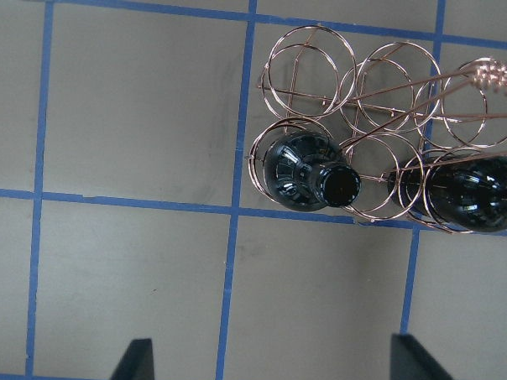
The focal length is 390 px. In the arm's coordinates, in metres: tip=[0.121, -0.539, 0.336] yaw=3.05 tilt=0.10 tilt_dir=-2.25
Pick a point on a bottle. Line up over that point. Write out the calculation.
Bottle: pixel (467, 190)
Going straight down, the gripper lands at: (238, 243)
Error right in the image: about 0.191 m
Error up in the image: about 0.060 m
Image right, in the arm's axes = (cos(yaw), sin(yaw)) = (cos(3.05), sin(3.05)) = (-0.996, 0.091)
Image up, in the arm's axes = (-sin(yaw), cos(yaw)) = (-0.091, -0.996)
Move = error right * image right + error up * image up = 0.191 * (-0.996, 0.091) + 0.060 * (-0.091, -0.996) = (-0.196, -0.042) m
New position = tip + move = (0.121, -0.539) + (-0.196, -0.042) = (-0.075, -0.581) m
Length of the move = sqrt((-0.196)^2 + (-0.042)^2) = 0.200 m
Lined up before moving (within 0.02 m)? 0.200 >= 0.02, so no
